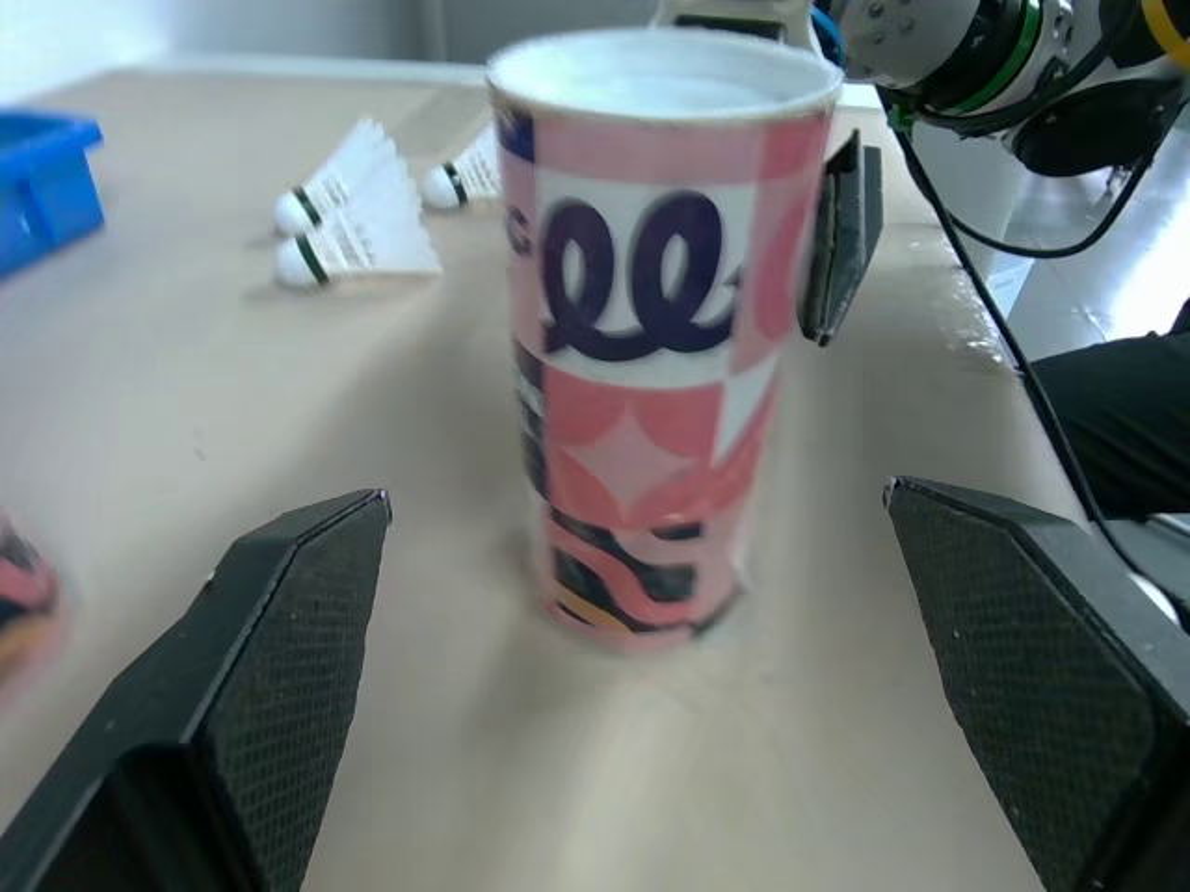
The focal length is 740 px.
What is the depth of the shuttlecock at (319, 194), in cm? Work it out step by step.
True size: about 8.5 cm
Edge pixels: (280, 232), (384, 133)
Size in the image = sqrt((384 - 280)^2 + (232 - 133)^2) = 144 px
Distance from the camera = focal length * true size / size in the image = 740 * 8.5 / 144 = 43.7 cm
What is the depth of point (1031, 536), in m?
0.073
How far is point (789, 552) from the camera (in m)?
0.231
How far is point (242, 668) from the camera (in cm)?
6.2
